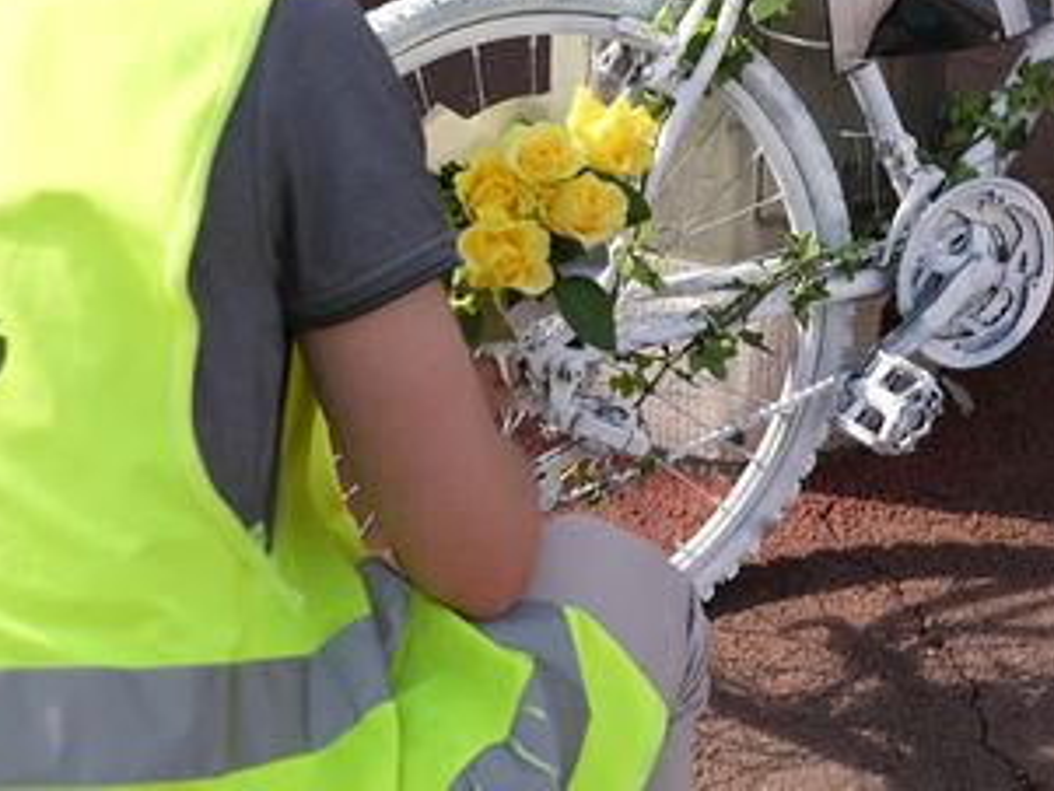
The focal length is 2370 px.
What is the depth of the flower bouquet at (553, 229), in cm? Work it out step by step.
Endpoints: (584, 88), (585, 344)
Real span ≈ 24.9 cm
Span in pixels = √((585 - 584)² + (344 - 88)²) = 256 px
Distance from the camera = focal length × real span / span in pixels = 2370 × 24.9 / 256 = 230.5 cm
